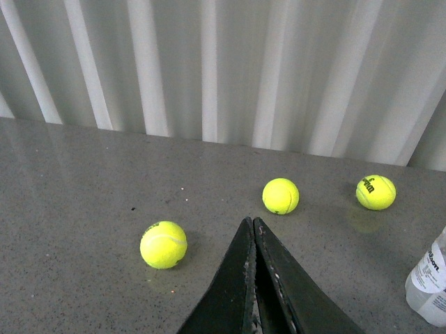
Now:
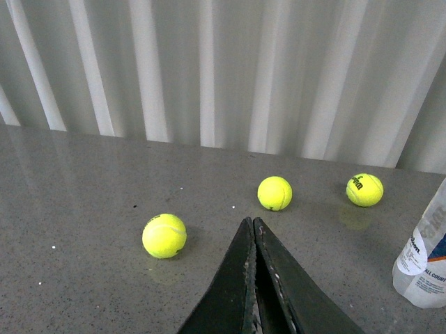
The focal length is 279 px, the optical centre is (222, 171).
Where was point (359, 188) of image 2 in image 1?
[370, 191]
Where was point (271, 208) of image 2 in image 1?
[277, 212]
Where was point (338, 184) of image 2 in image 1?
[347, 184]
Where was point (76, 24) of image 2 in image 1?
[68, 10]
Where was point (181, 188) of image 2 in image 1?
[182, 189]
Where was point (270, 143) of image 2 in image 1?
[275, 138]
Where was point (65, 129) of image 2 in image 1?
[61, 122]
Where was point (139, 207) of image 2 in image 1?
[138, 209]
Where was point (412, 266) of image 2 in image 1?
[429, 284]
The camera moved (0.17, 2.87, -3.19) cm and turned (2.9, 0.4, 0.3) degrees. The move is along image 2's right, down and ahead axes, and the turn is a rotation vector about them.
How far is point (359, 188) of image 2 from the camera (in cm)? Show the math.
Same point in image 1: (370, 191)
Lens distortion: small
With the camera's turn undone = (370, 191) rotated by (-2.9, -0.4, -0.3) degrees = (368, 204)
Disparity in y = 204 - 188 = 16 px
Pixels from centre = 204 - 171 = 33 px
Depth = (focal length × move down - pixels from centre × move ahead) / disparity = (279 × 2.87 - 33 × (-3.19)) / 16 = (800.73 - (-105.27)) / 16 = 906 / 16 = 56.6 cm
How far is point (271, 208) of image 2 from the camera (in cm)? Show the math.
Same point in image 1: (277, 212)
Lens distortion: small
With the camera's turn undone = (277, 212) rotated by (-2.9, -0.4, -0.3) degrees = (276, 226)
Disparity in y = 226 - 208 = 18 px
Pixels from centre = 226 - 171 = 55 px
Depth = (focal length × move down - pixels from centre × move ahead) / disparity = (279 × 2.87 - 55 × (-3.19)) / 18 = (800.73 - (-175.45)) / 18 = 976.18 / 18 = 54.2 cm
